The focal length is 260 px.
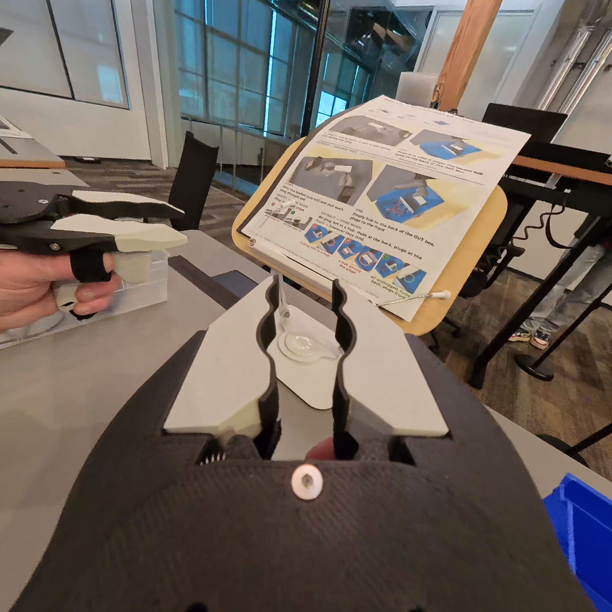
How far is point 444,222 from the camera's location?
31.4 centimetres

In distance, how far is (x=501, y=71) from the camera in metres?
2.64

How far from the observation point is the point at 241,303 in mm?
109

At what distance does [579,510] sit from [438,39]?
14.121 ft

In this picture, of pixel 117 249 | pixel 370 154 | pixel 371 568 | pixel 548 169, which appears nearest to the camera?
pixel 371 568

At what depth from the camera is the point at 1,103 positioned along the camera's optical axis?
312.5 cm

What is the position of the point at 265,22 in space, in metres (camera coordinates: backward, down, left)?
(-4.974, -5.487, 0.781)

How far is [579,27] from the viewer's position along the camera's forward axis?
8.220 feet

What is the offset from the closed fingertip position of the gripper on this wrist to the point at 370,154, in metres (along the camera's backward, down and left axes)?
(-0.230, -0.211, -0.096)

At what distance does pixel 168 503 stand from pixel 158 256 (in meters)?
0.49

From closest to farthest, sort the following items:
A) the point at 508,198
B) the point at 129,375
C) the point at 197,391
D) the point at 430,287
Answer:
1. the point at 197,391
2. the point at 430,287
3. the point at 129,375
4. the point at 508,198

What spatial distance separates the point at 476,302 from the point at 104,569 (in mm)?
3144

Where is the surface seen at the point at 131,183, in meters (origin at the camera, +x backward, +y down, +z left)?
(-3.564, -1.701, 2.422)

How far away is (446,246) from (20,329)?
0.59 metres

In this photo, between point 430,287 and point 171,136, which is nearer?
point 430,287

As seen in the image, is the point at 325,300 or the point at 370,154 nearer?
the point at 370,154

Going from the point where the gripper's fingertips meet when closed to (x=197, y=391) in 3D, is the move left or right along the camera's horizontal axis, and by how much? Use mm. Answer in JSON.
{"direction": "left", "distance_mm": 31}

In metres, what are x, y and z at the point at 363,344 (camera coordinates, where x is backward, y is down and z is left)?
(-0.089, 0.013, -0.020)

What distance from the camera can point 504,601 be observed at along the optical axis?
1.46 inches

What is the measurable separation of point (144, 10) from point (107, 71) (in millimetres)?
944

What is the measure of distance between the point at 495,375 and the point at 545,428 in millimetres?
373

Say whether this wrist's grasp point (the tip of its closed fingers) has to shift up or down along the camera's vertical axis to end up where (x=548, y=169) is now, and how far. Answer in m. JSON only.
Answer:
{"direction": "up", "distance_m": 0.527}

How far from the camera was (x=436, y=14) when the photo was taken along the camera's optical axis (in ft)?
9.15

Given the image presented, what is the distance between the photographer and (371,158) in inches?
14.92

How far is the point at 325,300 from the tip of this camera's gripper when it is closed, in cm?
193.4

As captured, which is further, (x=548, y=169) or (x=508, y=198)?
(x=508, y=198)

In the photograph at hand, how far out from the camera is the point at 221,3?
432.5cm
